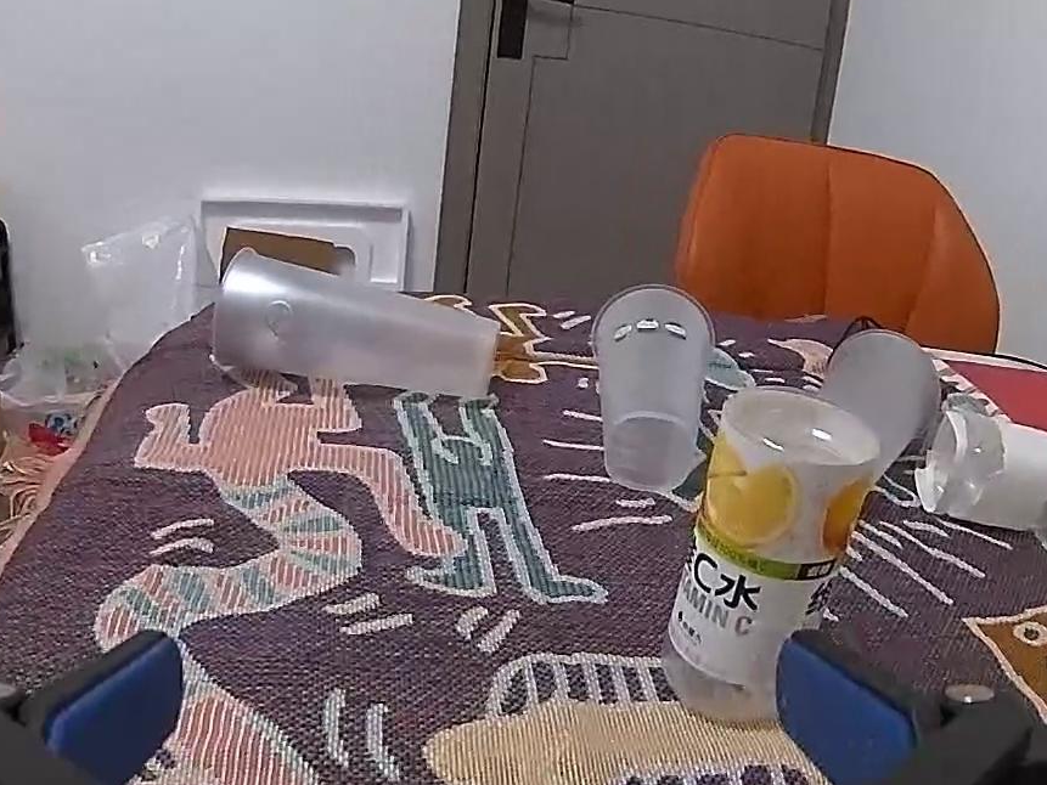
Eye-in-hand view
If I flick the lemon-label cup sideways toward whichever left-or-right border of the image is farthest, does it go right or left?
Left.

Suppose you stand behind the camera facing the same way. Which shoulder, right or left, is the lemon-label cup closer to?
Right.

